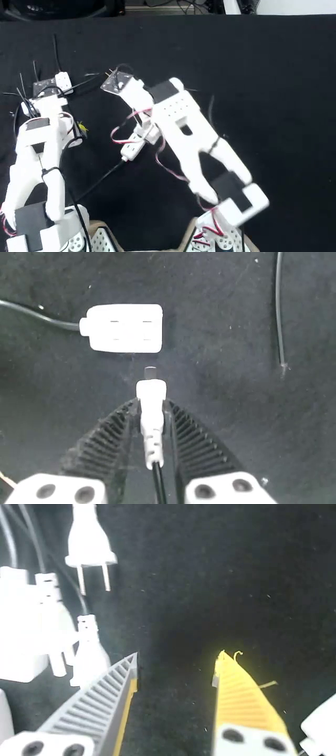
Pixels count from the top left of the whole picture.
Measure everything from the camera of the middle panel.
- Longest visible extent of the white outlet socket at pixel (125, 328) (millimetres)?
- about 58 mm
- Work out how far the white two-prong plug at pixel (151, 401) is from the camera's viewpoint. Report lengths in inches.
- about 4.9 in
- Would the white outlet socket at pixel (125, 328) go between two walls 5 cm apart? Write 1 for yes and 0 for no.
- 1
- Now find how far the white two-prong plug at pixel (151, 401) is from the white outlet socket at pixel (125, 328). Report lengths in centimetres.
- about 6.1 cm
